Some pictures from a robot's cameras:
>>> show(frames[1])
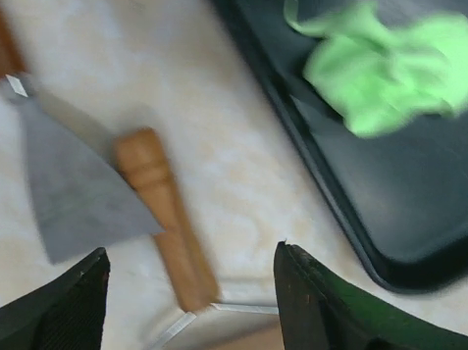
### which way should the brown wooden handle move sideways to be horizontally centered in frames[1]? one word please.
right

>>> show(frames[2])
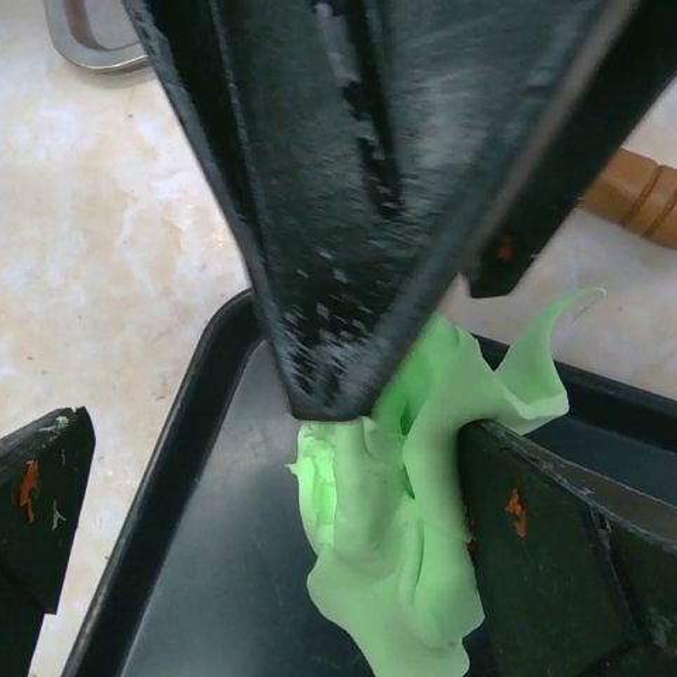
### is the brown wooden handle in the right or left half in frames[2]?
right

